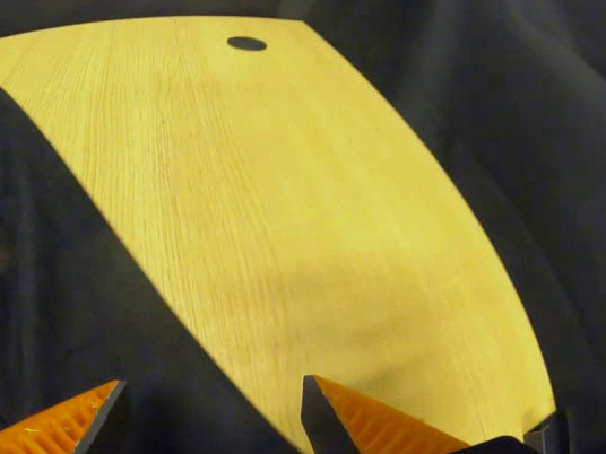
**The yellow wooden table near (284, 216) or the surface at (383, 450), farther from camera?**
yellow wooden table near (284, 216)

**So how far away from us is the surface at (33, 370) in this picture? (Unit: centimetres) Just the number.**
13.6

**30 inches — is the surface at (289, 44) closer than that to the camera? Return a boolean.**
true

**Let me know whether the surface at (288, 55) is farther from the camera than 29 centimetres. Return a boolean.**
true

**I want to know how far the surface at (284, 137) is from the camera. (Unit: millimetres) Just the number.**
323

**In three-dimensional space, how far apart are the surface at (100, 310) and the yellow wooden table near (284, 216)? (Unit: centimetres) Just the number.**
13.9

